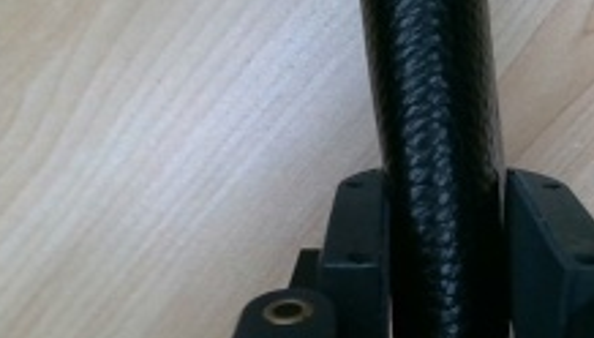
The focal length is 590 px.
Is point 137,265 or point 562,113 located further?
point 137,265

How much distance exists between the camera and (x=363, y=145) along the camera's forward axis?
183 millimetres

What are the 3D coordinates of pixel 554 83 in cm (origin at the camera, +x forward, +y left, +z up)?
(16.8, -7.7, 2.6)

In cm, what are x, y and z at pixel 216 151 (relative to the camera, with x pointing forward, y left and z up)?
(19.7, 2.5, 0.6)

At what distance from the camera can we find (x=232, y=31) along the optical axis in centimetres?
19.9

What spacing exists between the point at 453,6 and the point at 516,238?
3.9 centimetres

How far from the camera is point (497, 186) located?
0.313 feet

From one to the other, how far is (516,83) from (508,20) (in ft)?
0.064

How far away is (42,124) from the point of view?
0.216 meters

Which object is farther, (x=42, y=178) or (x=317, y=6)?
(x=42, y=178)

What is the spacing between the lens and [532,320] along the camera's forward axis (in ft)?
0.261

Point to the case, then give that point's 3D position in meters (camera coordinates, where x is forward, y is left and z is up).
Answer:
[420,23], at (0.095, -0.020, 0.024)

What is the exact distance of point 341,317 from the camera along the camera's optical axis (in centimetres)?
7.7

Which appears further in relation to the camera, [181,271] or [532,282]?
[181,271]

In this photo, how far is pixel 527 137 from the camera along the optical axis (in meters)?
0.169

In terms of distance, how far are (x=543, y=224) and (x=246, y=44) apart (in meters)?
0.136

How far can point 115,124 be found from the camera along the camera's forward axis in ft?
0.683
